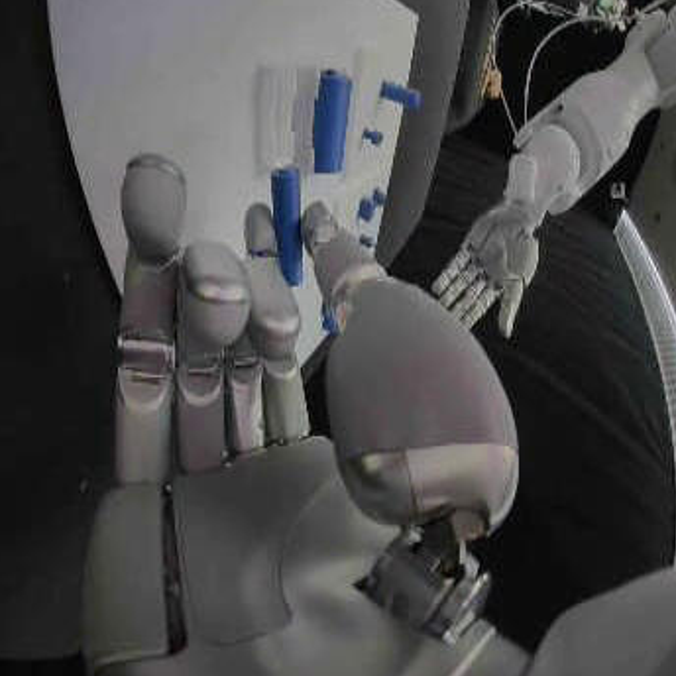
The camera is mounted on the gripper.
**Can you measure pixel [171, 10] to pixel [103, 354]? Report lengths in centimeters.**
~16 centimeters

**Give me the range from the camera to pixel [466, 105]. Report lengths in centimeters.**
~108 centimeters

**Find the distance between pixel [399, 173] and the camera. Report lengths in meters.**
~0.44 meters

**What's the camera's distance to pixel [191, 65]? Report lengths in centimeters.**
~9 centimeters

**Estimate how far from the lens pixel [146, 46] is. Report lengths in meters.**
~0.07 meters

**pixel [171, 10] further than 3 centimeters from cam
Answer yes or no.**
yes

